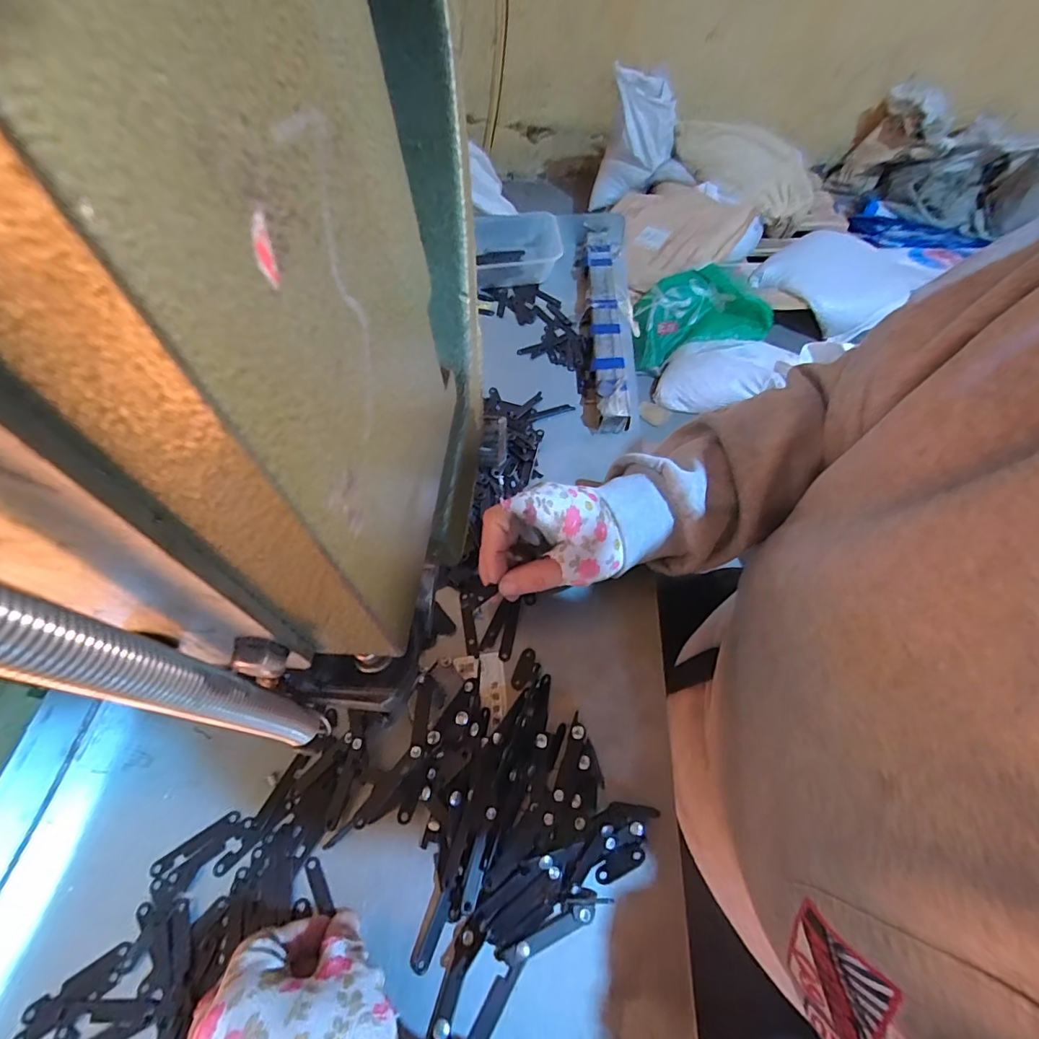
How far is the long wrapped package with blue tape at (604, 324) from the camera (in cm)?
55.2
